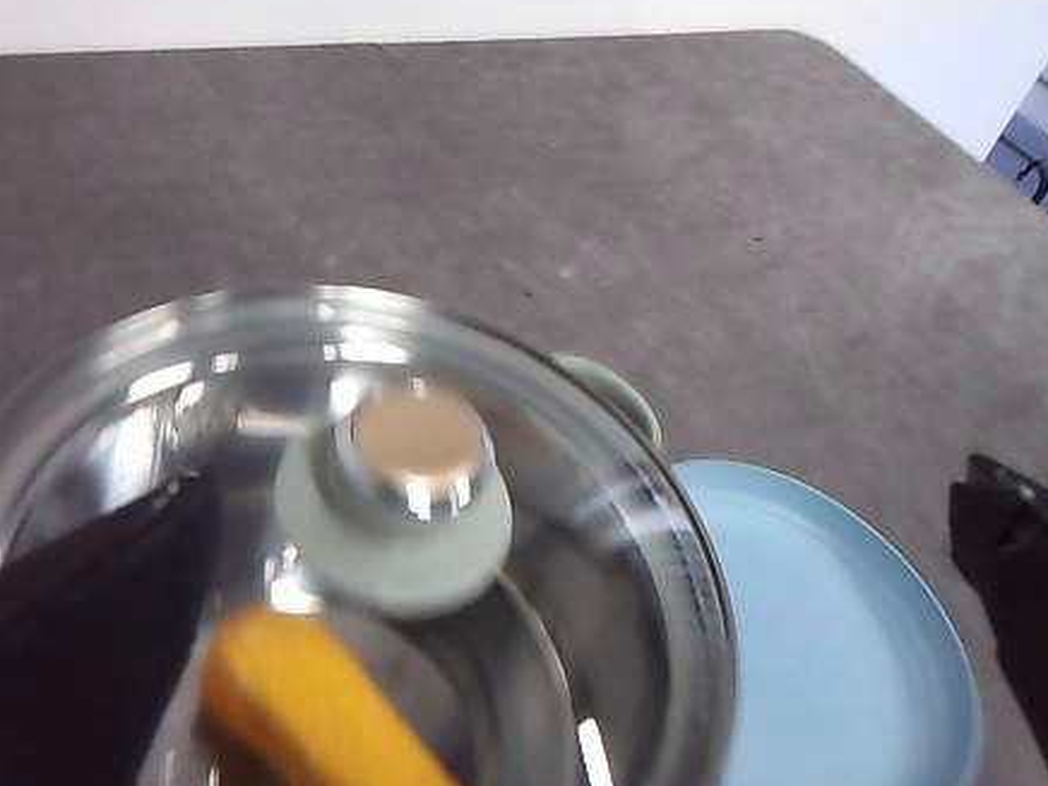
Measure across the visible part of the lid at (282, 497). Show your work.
True size: about 24.5 cm
Edge pixels: (22, 390), (730, 683)
Apparent size = sqrt((730 - 22)^2 + (683 - 390)^2) = 766 px
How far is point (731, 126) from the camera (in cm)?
95.8
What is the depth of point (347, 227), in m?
0.676
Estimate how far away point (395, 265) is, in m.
0.663
